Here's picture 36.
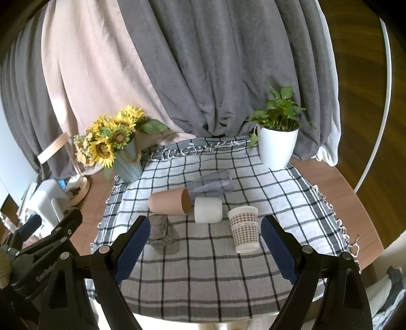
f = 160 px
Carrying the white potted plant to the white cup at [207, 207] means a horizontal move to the left in the frame.
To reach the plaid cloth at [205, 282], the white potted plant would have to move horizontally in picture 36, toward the left.
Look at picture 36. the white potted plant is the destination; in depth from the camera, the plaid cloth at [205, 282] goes farther
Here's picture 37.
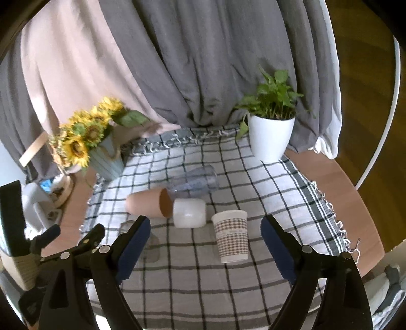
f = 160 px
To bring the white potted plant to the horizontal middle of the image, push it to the left.
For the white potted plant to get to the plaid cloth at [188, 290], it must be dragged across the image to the left.
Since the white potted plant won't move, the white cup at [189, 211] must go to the right in the image to meet it.
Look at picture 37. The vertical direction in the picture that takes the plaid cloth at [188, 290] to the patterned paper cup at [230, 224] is up.
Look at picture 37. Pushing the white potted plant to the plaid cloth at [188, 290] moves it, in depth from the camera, closer
